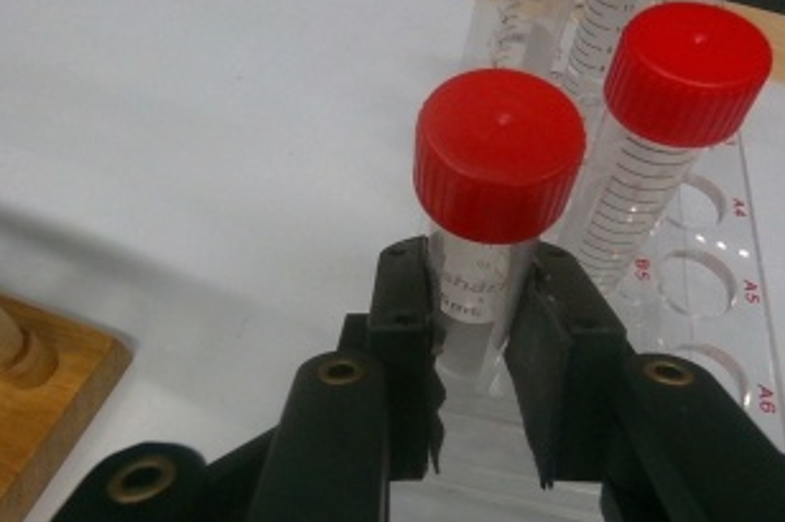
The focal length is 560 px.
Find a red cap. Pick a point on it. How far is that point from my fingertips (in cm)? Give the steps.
Where the fingertips would meet: at (460, 299), depth: about 11.2 cm
Red cap: at (498, 141), depth: about 5.5 cm
Forward = object depth - fingertip depth = 5.5 - 11.2 = -5.7 cm
Right of the fingertips: about -0.1 cm
Down from the fingertips: about -2.0 cm
Straight-line distance = sqrt(forward^2 + right^2 + down^2) = sqrt((-5.7)^2 + (-0.1)^2 + (-2.0)^2) = 6.0 cm
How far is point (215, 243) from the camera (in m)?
0.21
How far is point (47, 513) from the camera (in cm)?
15.7
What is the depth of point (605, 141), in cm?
7.9
